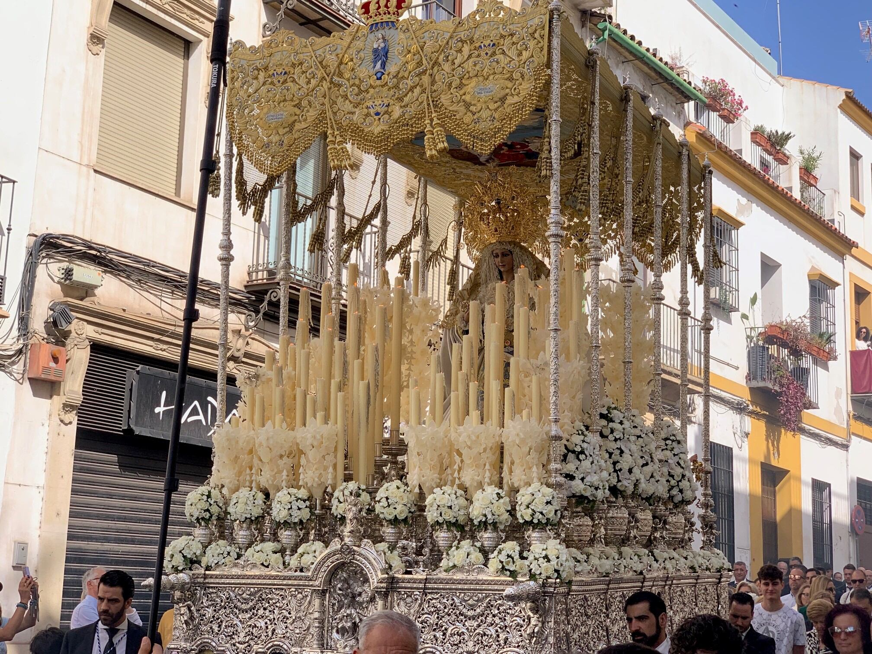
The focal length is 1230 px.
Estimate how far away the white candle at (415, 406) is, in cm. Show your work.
Endpoints: (415, 387), (415, 425)
Physical size: about 20.6 cm
Size in pixels = 425 - 387 = 38 px
Distance from the camera = focal length * physical size / size in pixels = 1230 * 20.6 / 38 = 666.8 cm
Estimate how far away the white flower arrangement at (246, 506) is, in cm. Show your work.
Endpoints: (228, 507), (265, 507)
Physical size: about 20.9 cm
Size in pixels = 265 - 228 = 37 px
Distance from the camera = focal length * physical size / size in pixels = 1230 * 20.9 / 37 = 694.8 cm
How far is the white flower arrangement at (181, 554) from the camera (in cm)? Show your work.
Endpoints: (164, 554), (204, 554)
Physical size: about 22.5 cm
Size in pixels = 204 - 164 = 40 px
Distance from the camera = focal length * physical size / size in pixels = 1230 * 22.5 / 40 = 691.9 cm
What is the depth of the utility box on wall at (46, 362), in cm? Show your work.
Endpoints: (28, 361), (66, 361)
Physical size: about 29.2 cm
Size in pixels = 66 - 28 = 38 px
Distance from the camera = focal length * physical size / size in pixels = 1230 * 29.2 / 38 = 945.2 cm
